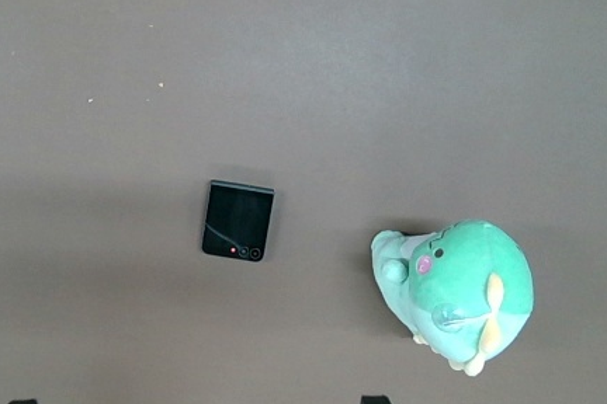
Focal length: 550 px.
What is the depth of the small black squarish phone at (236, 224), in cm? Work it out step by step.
True span ≈ 8.3 cm
Endpoints: (231, 257), (243, 185)
Apparent span = √((243 - 231)² + (257 - 185)²) = 73 px
Depth = focal length · true span / apparent span = 550 · 8.3 / 73 = 62.5 cm
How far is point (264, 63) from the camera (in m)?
0.590
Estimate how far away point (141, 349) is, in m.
0.651
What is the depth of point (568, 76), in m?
0.581
